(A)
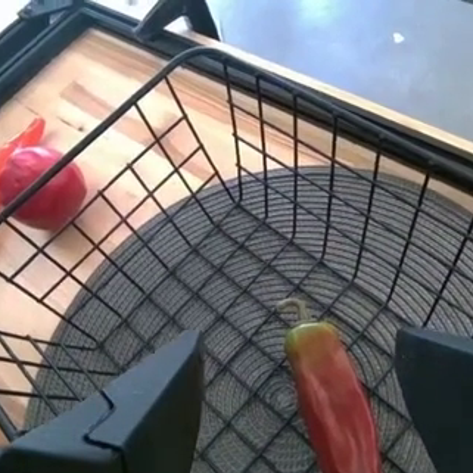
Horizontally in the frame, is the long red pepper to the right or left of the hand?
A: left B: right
B
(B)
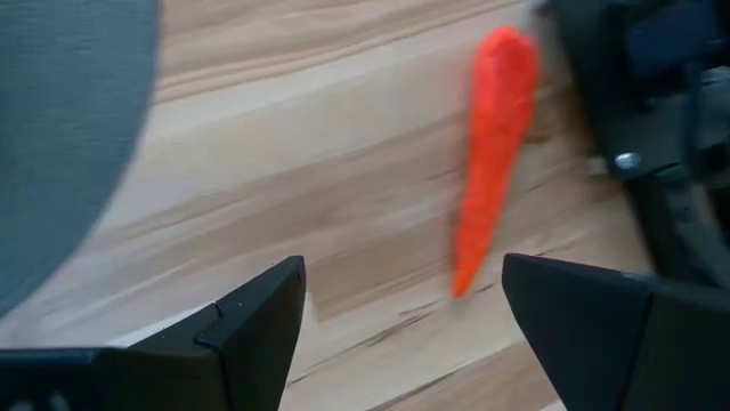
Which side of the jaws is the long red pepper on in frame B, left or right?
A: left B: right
B
